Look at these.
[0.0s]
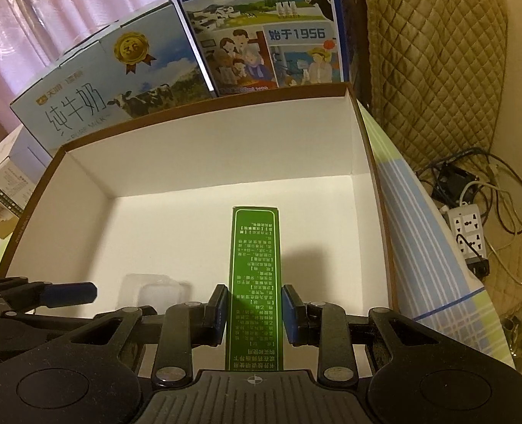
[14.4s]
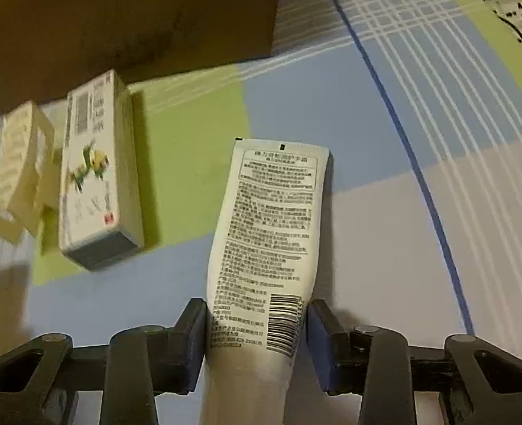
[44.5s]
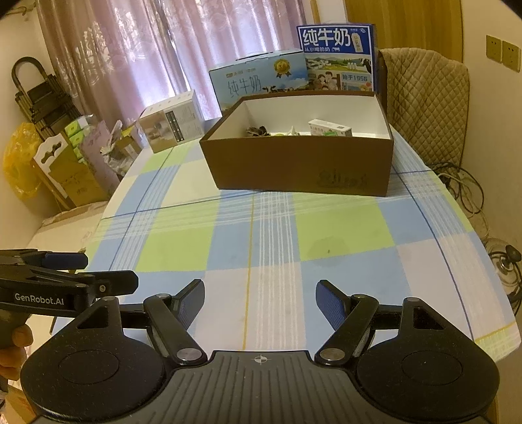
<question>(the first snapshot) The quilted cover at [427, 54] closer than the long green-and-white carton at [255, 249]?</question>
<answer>nope</answer>
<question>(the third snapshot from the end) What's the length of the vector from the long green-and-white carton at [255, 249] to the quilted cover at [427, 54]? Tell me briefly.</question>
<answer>Looks like 505 millimetres.</answer>
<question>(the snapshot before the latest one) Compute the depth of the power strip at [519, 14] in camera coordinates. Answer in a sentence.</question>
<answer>It's roughly 512 millimetres from the lens.</answer>
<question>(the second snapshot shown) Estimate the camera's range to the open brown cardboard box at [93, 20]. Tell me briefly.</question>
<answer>Depth: 245 millimetres.</answer>
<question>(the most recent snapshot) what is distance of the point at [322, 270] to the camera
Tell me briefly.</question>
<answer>Looks like 332 millimetres.</answer>
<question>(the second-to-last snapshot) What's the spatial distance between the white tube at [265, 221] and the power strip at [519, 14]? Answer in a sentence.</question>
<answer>It comes to 584 millimetres.</answer>
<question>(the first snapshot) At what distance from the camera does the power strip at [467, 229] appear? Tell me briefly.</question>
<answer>Maybe 467 millimetres.</answer>
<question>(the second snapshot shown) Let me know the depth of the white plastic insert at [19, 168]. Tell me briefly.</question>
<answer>229 millimetres.</answer>
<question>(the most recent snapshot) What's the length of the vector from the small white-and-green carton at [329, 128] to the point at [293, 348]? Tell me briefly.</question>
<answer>About 457 millimetres, straight-line.</answer>
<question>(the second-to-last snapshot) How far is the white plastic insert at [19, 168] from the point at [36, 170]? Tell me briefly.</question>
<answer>Estimated: 15 millimetres.</answer>
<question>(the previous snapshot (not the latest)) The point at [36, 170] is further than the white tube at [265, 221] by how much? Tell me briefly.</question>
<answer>Around 78 millimetres deeper.</answer>
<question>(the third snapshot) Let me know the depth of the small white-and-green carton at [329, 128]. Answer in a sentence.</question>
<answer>The small white-and-green carton at [329, 128] sits about 507 millimetres away.</answer>
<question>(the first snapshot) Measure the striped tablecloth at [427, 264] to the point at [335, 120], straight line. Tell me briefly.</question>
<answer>Close to 157 millimetres.</answer>
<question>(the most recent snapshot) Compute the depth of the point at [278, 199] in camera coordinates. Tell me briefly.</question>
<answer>About 455 millimetres from the camera.</answer>
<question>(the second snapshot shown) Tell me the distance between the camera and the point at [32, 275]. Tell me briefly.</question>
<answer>Somewhere near 244 millimetres.</answer>
